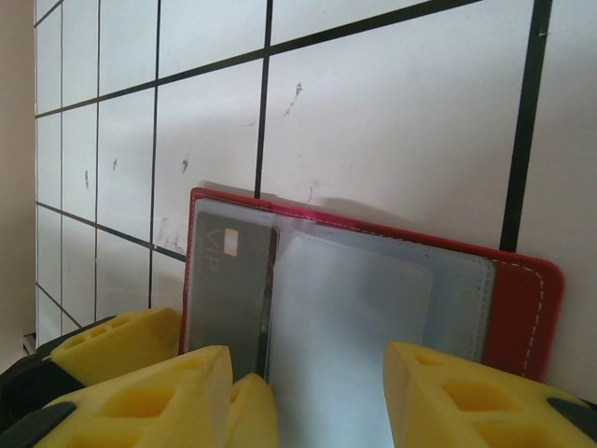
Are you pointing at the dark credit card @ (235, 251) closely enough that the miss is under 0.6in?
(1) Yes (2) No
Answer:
2
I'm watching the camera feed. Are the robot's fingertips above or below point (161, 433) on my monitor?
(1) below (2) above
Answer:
2
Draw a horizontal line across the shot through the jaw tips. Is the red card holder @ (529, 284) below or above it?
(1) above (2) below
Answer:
1
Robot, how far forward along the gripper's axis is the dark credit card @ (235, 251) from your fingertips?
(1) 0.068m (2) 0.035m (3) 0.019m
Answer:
1
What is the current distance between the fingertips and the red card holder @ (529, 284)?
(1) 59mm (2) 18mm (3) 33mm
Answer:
1
